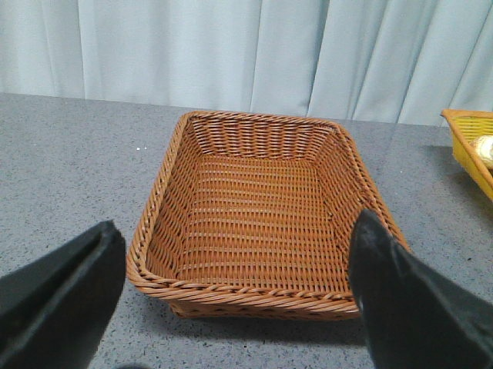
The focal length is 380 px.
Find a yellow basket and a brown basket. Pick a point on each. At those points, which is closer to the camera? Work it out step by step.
Yellow basket: at (470, 124), depth ~ 62.0 cm
Brown basket: at (259, 196), depth ~ 48.4 cm
Comparison: 48.4 < 62.0
Closer: brown basket
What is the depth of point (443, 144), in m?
0.702
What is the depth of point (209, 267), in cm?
37.1
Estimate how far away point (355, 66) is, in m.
0.705
